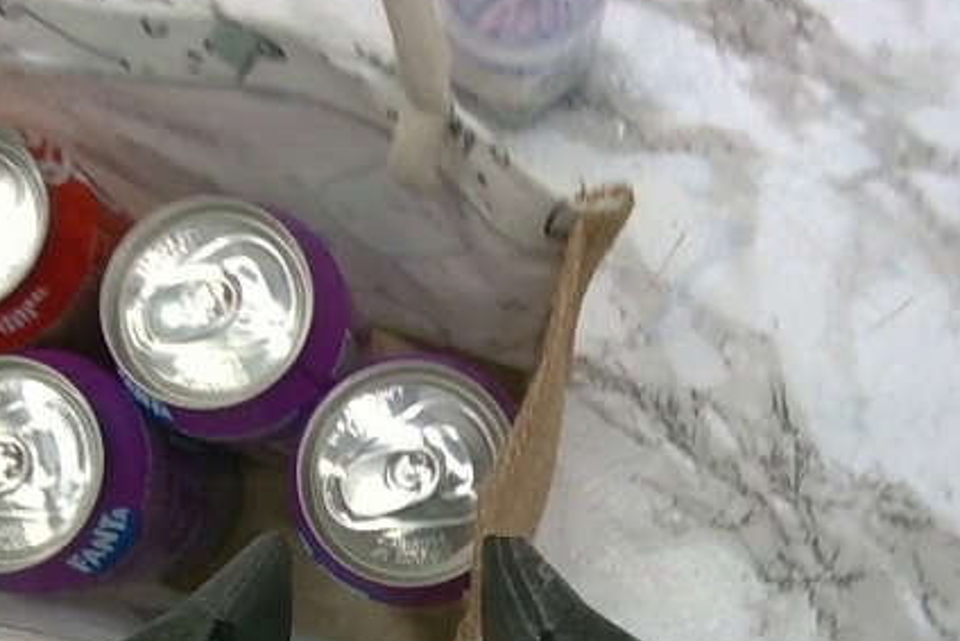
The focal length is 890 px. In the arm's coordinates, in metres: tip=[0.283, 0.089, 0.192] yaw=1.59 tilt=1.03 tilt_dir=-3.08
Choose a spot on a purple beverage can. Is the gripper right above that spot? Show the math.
Purple beverage can: at (401, 447)
Where the gripper would land: (412, 557)
Offset right in the image ~ -0.003 m
Offset up in the image ~ 0.026 m
Image right, in the arm's axes = (cos(yaw), sin(yaw)) = (cos(1.59), sin(1.59)) = (-0.019, 1.000)
Image up, in the arm's axes = (-sin(yaw), cos(yaw)) = (-1.000, -0.019)
Move = offset right * image right + offset up * image up = -0.003 * (-0.019, 1.000) + 0.026 * (-1.000, -0.019) = (-0.026, -0.003) m
Target = tip + move = (0.283, 0.089) + (-0.026, -0.003) = (0.257, 0.086) m
Length of the move = sqrt((-0.026)**2 + (-0.003)**2) = 0.026 m
Lined up (within 0.02 m)? 0.026 >= 0.02, so no
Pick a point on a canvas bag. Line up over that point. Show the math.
Canvas bag: at (175, 103)
Where the gripper would land: (412, 557)
Offset right in the image ~ -0.060 m
Offset up in the image ~ 0.115 m
Image right, in the arm's axes = (cos(yaw), sin(yaw)) = (cos(1.59), sin(1.59)) = (-0.019, 1.000)
Image up, in the arm's axes = (-sin(yaw), cos(yaw)) = (-1.000, -0.019)
Move = offset right * image right + offset up * image up = -0.060 * (-0.019, 1.000) + 0.115 * (-1.000, -0.019) = (-0.114, -0.062) m
Target = tip + move = (0.283, 0.089) + (-0.114, -0.062) = (0.169, 0.027) m
Length of the move = sqrt((-0.114)**2 + (-0.062)**2) = 0.130 m
Lined up already (within 0.02 m)? 0.130 >= 0.02, so no
